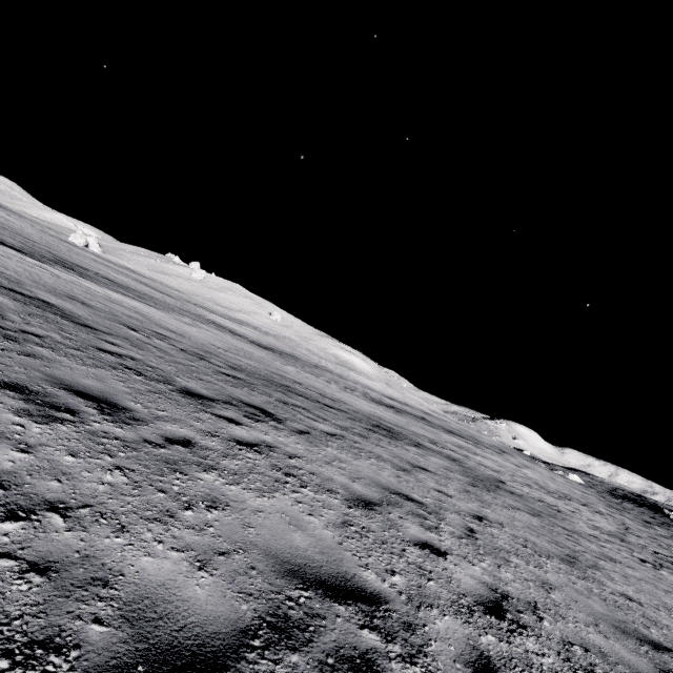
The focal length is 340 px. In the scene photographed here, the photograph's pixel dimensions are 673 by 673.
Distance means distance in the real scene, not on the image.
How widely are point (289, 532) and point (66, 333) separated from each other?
6812mm

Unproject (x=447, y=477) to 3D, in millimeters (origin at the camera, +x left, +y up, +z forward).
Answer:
(-3632, -4630, 11016)

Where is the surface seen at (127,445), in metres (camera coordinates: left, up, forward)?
(2.44, -1.27, 3.93)

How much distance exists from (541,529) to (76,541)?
38.0 ft

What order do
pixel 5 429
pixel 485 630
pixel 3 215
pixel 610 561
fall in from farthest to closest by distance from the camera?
pixel 3 215 > pixel 610 561 > pixel 485 630 > pixel 5 429

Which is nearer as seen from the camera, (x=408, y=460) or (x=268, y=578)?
(x=268, y=578)

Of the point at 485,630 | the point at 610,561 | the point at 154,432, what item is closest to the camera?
the point at 485,630

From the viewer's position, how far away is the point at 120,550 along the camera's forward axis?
2426mm

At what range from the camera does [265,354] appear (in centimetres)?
2652

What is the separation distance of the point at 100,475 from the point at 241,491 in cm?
152

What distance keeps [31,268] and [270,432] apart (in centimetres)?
1476

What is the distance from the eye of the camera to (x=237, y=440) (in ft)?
18.8

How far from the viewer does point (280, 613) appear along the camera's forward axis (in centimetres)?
254

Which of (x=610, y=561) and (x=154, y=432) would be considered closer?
(x=154, y=432)

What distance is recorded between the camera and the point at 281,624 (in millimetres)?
2447

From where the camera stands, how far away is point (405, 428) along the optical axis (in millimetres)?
20156

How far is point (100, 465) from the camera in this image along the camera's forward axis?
3312 mm

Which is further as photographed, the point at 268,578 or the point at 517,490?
the point at 517,490

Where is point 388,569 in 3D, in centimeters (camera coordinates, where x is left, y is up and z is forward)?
(-60, -268, 387)

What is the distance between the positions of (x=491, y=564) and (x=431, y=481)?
4049 mm

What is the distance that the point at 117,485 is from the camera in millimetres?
3131

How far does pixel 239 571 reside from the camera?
2771 mm

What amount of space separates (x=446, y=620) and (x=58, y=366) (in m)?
6.30
